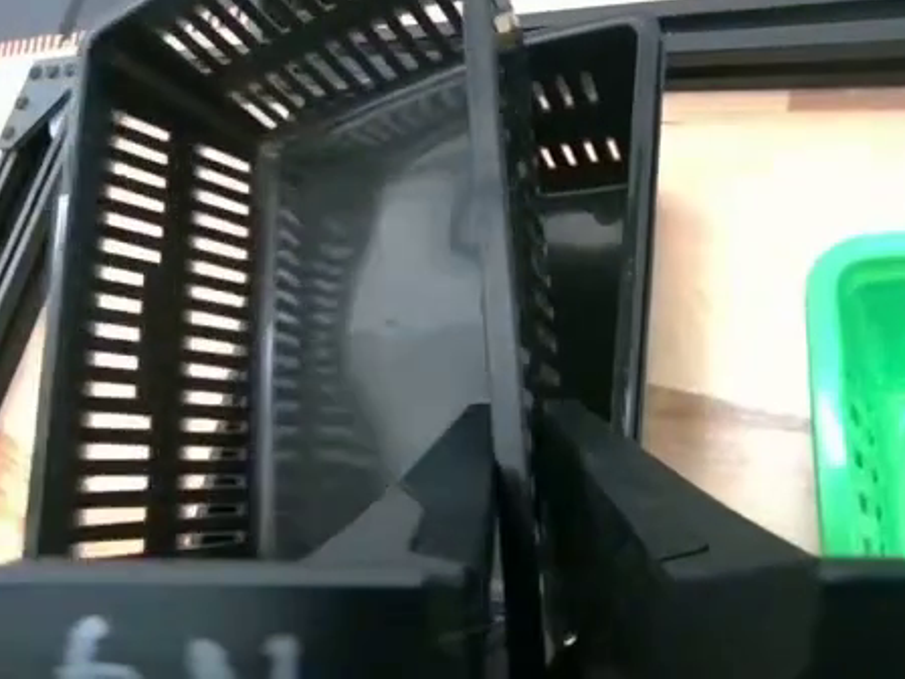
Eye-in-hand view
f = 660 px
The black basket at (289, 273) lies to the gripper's left.
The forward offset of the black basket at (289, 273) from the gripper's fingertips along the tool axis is 8.6 centimeters.
